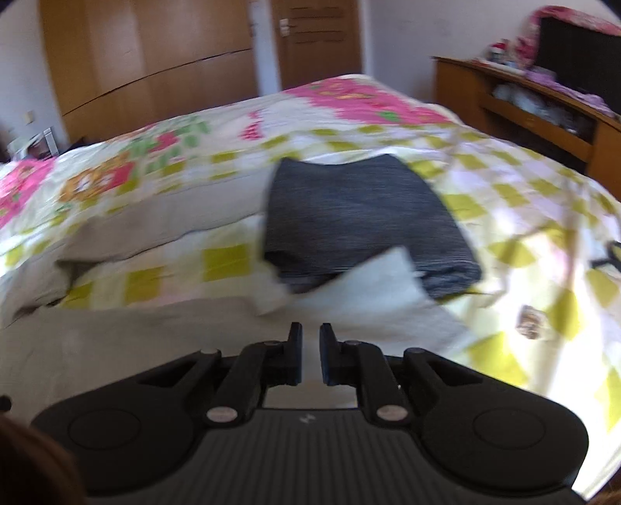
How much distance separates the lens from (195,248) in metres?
0.36

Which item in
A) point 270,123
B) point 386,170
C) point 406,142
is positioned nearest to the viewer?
point 386,170

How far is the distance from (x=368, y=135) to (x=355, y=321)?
47.0 cm

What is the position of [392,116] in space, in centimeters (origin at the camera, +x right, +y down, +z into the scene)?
(24.0, -39.9, 70.5)

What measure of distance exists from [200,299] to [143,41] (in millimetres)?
2312

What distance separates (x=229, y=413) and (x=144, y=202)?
0.52 m

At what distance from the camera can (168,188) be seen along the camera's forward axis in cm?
49.9

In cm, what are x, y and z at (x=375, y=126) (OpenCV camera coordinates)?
(16.8, -32.3, 63.0)

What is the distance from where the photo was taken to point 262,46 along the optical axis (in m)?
2.18

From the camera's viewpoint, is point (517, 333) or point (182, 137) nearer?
point (517, 333)

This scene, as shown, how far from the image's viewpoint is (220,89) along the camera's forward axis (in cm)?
192.5

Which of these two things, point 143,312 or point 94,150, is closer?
point 143,312

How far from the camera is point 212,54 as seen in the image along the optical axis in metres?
1.71

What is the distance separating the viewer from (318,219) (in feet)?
0.99

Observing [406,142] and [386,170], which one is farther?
[406,142]

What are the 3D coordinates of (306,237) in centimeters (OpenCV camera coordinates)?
(0.1, -2.3, 27.8)

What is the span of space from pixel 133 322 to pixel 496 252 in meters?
0.43

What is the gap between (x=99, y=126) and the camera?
1.72 metres

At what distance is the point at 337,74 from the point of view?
8.427ft

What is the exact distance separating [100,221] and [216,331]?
37.9 cm

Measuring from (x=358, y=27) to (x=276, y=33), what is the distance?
868 millimetres

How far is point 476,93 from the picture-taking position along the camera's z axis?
1022 mm

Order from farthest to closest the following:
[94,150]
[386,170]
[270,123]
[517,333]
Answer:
[94,150]
[270,123]
[386,170]
[517,333]
